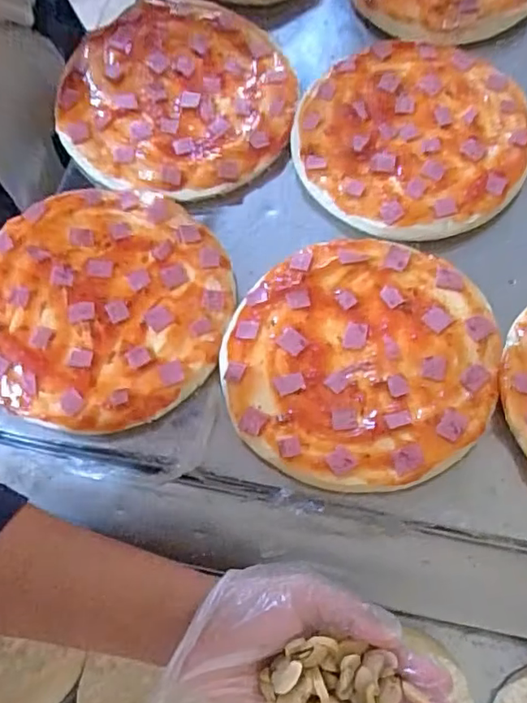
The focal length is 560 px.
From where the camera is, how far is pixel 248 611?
29.6 cm

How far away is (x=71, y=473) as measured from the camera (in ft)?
1.512

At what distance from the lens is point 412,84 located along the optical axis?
1.774 feet

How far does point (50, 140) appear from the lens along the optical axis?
2.093 ft

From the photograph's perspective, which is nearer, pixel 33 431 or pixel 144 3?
pixel 33 431

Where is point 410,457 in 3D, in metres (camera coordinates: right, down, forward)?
(0.102, 0.074, 0.371)

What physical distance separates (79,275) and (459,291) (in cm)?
29.7

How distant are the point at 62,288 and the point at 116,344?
0.214 ft

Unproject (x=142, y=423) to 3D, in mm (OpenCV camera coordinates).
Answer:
(-87, 56, 430)

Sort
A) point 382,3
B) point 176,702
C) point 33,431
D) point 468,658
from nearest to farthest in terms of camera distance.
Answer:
point 176,702, point 468,658, point 33,431, point 382,3

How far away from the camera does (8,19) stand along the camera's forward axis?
604 mm

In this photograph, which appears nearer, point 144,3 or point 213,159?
point 213,159

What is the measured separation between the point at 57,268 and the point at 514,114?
1.320 feet

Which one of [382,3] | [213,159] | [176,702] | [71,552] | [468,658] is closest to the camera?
[176,702]

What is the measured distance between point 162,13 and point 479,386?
1.499 feet

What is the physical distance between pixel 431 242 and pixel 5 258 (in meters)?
0.340

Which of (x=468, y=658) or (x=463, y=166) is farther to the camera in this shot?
(x=463, y=166)

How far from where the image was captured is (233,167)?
529 mm

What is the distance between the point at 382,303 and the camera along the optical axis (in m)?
0.438

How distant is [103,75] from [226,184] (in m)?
0.147

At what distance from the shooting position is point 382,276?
0.450 m

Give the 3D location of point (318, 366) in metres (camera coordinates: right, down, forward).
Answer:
(0.043, 0.014, 0.424)

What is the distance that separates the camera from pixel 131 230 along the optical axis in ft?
1.662
